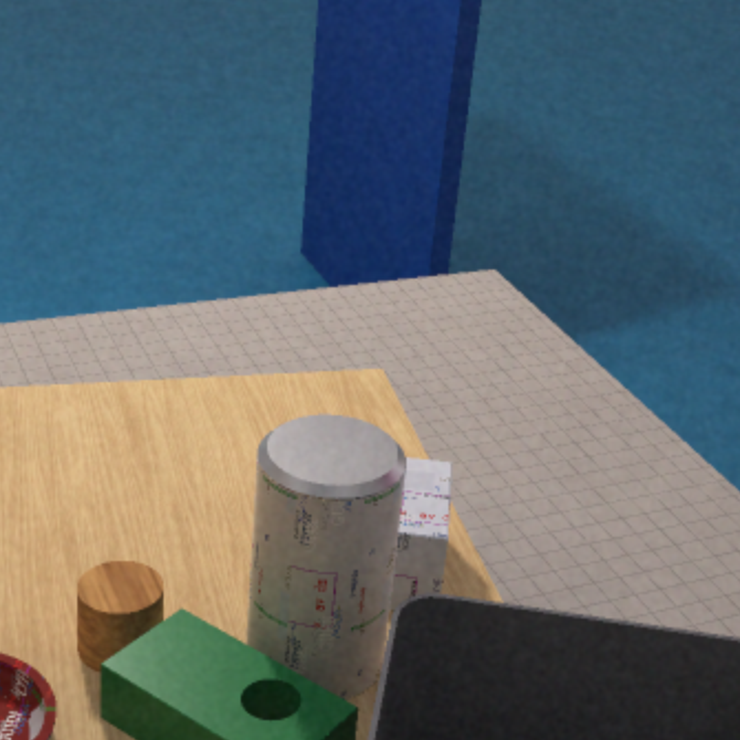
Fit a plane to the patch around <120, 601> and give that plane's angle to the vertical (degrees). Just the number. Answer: 88
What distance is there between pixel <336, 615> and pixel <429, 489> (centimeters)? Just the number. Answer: 13
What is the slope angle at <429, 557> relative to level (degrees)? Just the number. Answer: 90
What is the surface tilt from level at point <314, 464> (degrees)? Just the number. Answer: 0
